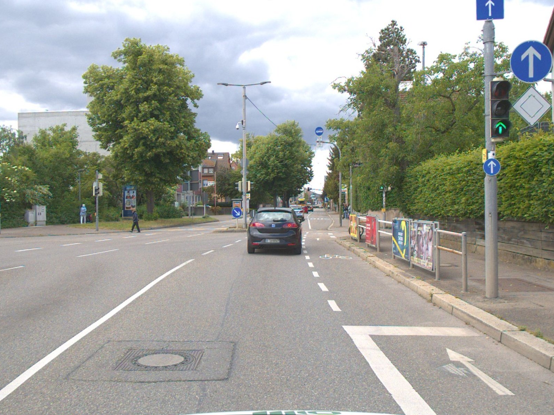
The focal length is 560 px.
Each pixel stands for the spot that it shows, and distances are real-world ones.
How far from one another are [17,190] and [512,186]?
113 feet

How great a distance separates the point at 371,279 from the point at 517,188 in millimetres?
3856

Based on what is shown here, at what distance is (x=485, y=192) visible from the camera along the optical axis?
47.3ft

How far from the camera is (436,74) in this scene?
21109 mm

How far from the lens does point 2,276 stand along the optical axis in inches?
472

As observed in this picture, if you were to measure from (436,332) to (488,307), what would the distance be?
5.02 ft

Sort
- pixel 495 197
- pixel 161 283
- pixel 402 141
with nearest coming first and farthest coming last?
pixel 161 283 < pixel 495 197 < pixel 402 141

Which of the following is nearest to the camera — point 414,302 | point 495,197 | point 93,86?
point 414,302

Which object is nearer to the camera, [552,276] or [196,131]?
[552,276]

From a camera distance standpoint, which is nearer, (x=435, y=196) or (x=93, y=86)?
(x=435, y=196)

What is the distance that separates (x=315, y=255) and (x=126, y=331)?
10.8 m

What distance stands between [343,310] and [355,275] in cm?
431

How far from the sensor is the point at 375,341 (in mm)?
6462

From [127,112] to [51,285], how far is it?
3643 cm

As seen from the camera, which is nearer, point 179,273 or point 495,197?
point 179,273

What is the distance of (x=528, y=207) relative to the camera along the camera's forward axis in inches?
477

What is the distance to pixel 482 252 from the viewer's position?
15682 mm

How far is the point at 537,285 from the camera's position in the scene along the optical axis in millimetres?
9727

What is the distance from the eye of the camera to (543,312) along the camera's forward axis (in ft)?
24.6

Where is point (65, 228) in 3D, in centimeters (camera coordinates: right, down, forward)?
(-1421, 138, 3744)

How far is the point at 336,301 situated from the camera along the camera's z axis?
9.09 meters

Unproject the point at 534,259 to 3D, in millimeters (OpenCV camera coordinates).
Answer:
(5746, 1103, 12574)

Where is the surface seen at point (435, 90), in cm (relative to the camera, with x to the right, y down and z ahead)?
(589, -416, 2087)
